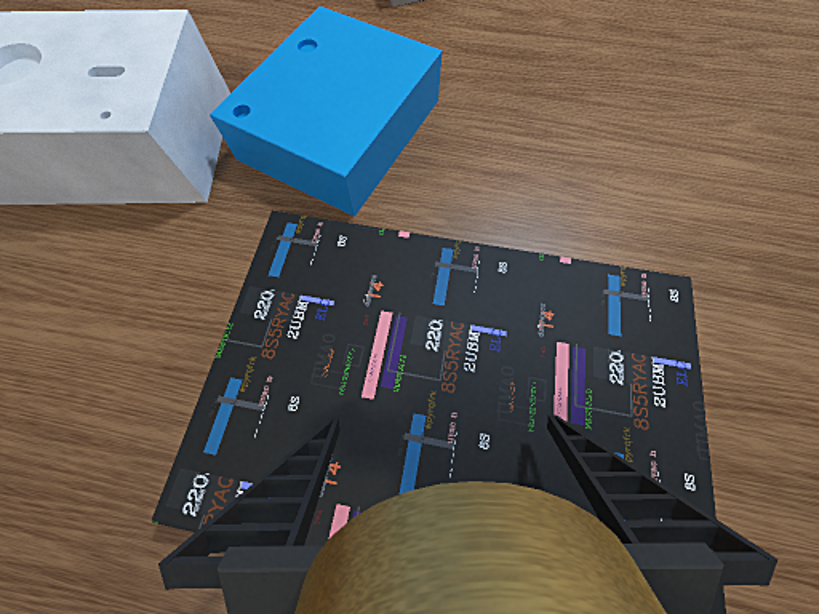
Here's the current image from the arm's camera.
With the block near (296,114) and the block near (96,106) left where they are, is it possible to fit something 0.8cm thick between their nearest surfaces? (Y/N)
Y
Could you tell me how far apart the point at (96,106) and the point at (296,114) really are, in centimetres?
roughly 9.6cm
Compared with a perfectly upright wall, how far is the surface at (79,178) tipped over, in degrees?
roughly 0°
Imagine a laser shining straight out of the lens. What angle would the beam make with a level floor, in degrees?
roughly 69°
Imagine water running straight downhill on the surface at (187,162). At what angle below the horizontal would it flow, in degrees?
roughly 90°
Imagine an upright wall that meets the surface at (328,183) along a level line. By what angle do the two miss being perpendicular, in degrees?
roughly 90°
